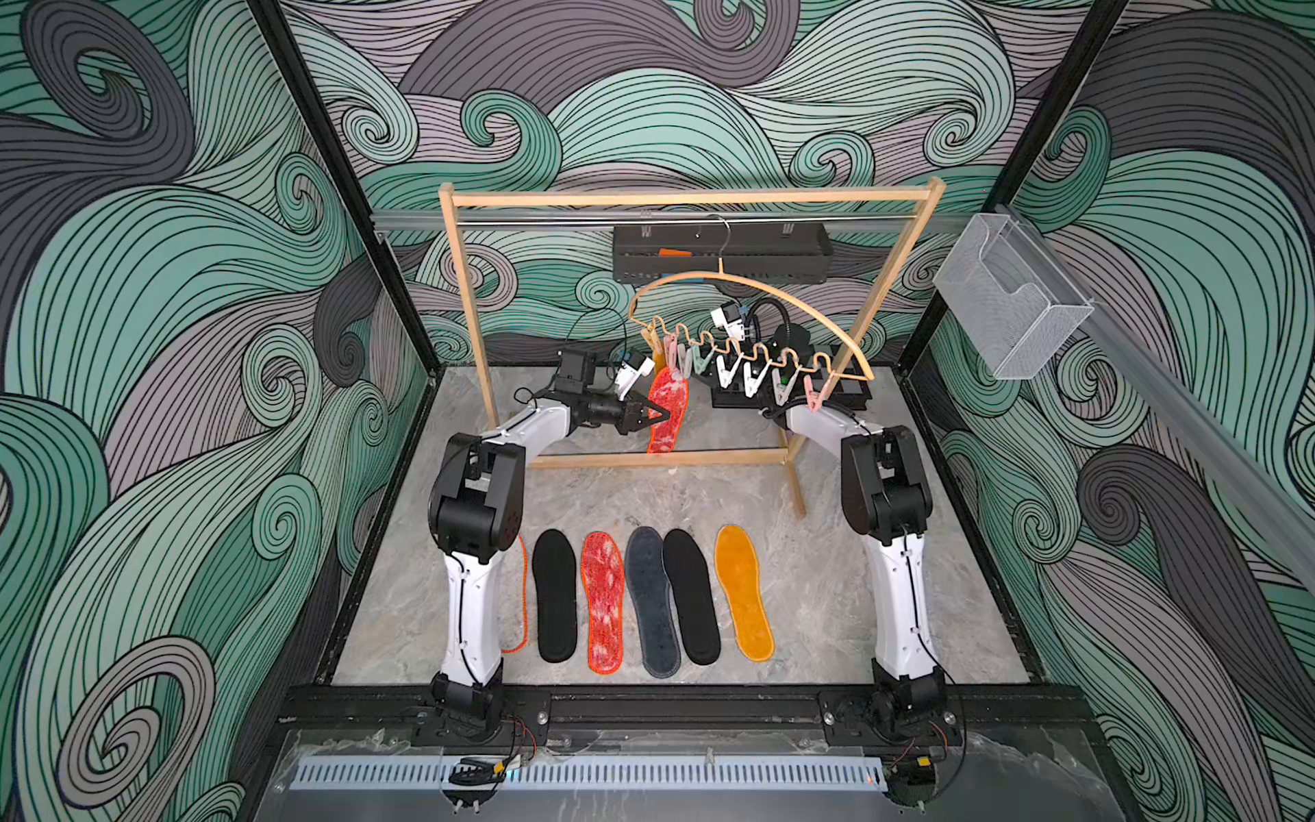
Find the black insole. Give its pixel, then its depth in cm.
(553, 553), 92.6 cm
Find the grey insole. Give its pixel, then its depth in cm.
(648, 577), 89.0 cm
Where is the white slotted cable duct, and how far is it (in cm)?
(846, 769), 71.3 cm
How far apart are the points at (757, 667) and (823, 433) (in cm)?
39.5
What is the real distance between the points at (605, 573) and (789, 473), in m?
0.419
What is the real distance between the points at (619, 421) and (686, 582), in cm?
30.8
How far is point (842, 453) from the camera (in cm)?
63.5
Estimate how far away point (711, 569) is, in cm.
90.5
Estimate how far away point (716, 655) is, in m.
0.803
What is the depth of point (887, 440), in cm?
65.8
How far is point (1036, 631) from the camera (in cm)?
86.5
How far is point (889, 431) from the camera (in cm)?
64.3
